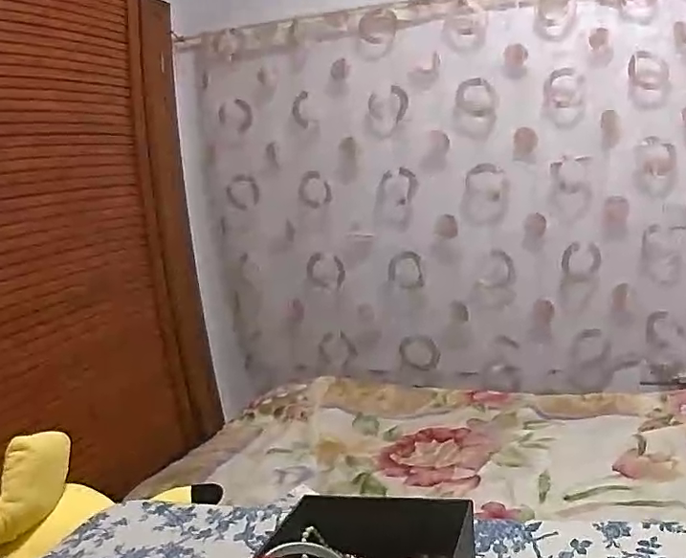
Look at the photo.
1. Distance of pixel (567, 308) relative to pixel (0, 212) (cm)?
Measured point to point, pixel (0, 212) and pixel (567, 308) are 183.7 cm apart.
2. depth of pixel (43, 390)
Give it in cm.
Measured from the camera, pixel (43, 390) is 105.3 cm away.
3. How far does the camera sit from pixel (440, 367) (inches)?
The z-distance from the camera to pixel (440, 367) is 88.7 in.
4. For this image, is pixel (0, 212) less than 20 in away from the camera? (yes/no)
no
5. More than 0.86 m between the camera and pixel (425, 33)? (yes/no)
yes
